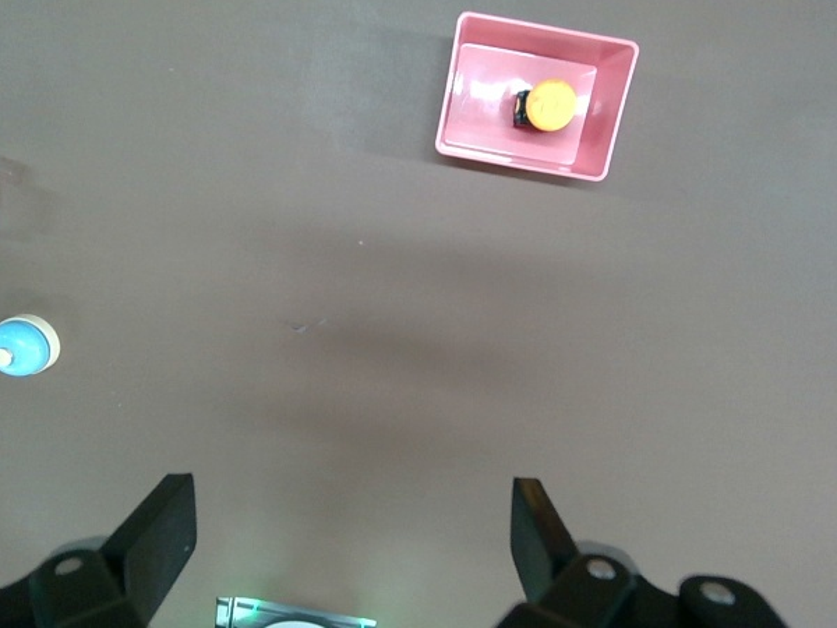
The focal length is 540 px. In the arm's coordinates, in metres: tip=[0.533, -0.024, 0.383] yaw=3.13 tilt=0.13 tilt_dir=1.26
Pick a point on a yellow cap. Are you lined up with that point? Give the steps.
Yellow cap: at (550, 108)
Spot straight below the gripper: (394, 262)
Offset right in the image ≈ 0.126 m
Offset up in the image ≈ 0.138 m
Image right, in the arm's axes = (cos(yaw), sin(yaw)) = (cos(3.13), sin(3.13)) = (-1.000, 0.012)
Image up, in the arm's axes = (-sin(yaw), cos(yaw)) = (-0.012, -1.000)
Move = offset right * image right + offset up * image up = 0.126 * (-1.000, 0.012) + 0.138 * (-0.012, -1.000) = (-0.128, -0.136) m
Target = tip + move = (0.533, -0.024) + (-0.128, -0.136) = (0.405, -0.160) m
Distance to move = sqrt((-0.128)^2 + (-0.136)^2) = 0.187 m
Lined up (within 0.02 m)? 0.187 >= 0.02, so no
